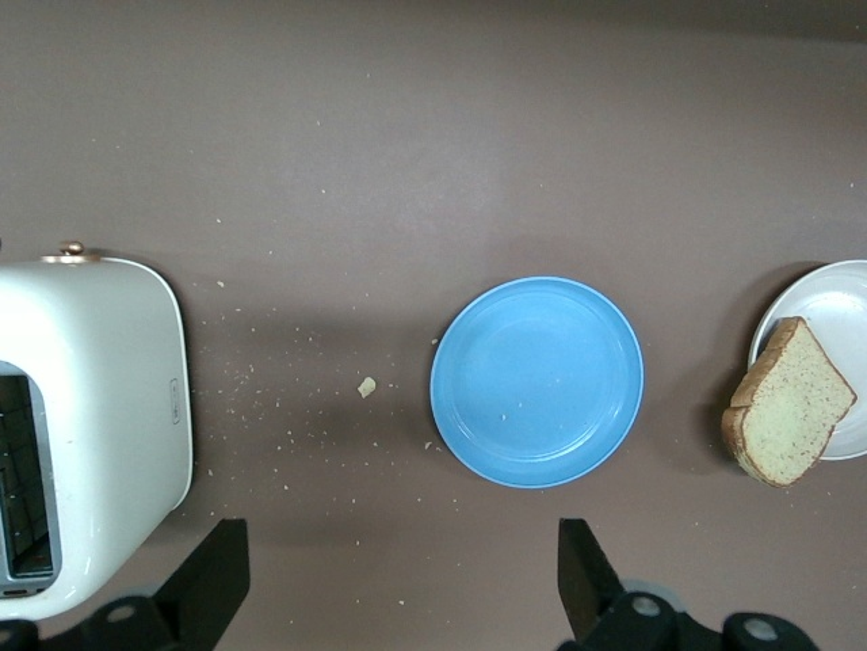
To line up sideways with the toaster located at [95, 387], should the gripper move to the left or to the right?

left

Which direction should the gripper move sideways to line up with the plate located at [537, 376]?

right

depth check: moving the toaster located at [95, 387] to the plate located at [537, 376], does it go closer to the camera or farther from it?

farther

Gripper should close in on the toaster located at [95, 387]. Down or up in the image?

up

